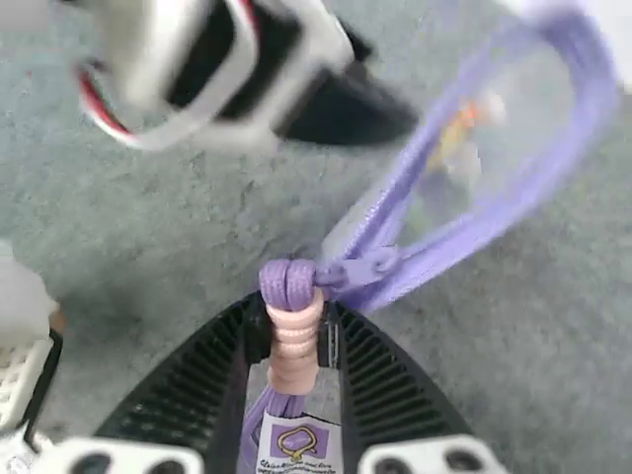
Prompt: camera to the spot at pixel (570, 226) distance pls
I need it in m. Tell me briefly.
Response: Maybe 0.371 meters.

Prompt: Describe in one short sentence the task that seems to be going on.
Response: A gripper is holding a purple strap or cord with a label attached.

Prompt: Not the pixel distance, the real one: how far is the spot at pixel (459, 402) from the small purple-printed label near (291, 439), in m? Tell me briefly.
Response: About 0.203 meters apart.

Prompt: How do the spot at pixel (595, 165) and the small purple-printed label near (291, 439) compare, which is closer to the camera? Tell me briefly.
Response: I'd say the small purple-printed label near (291, 439).

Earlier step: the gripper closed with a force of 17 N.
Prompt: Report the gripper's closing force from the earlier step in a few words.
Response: 17 N

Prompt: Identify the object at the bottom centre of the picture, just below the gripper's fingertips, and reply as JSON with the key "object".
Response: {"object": "white label with a purple printed design"}

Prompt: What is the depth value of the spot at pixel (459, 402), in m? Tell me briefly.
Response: 0.301 meters or so.

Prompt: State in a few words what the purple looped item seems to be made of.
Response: Woven or braided fabric

